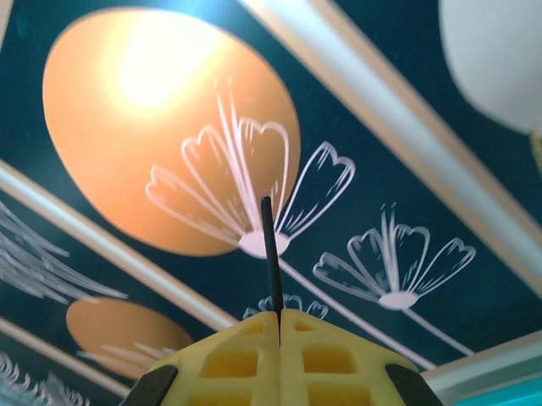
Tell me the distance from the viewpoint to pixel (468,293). 36.7 centimetres.
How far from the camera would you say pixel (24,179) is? 38.8 centimetres.
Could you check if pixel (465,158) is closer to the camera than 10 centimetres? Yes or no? No.
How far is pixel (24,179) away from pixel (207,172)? 23.1 centimetres.
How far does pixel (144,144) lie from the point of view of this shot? 33.2 centimetres.
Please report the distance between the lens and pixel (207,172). 33.8 centimetres.
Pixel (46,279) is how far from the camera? 49.2 centimetres.
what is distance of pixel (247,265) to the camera 40.1 centimetres.
